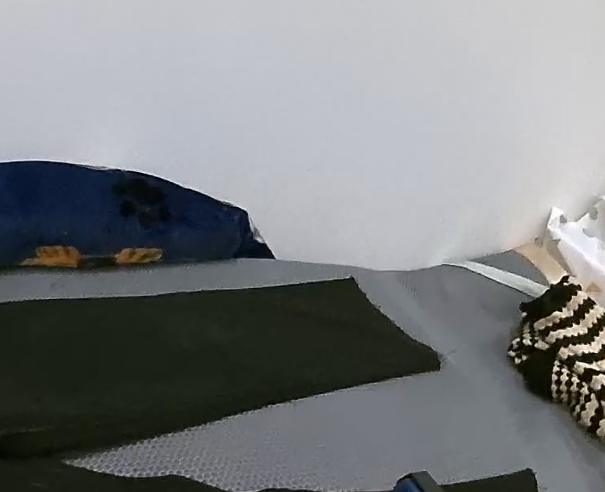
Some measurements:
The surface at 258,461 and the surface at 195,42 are 50.2 centimeters apart.
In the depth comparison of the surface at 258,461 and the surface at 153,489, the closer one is the surface at 153,489.
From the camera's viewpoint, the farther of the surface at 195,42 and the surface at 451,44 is the surface at 451,44.
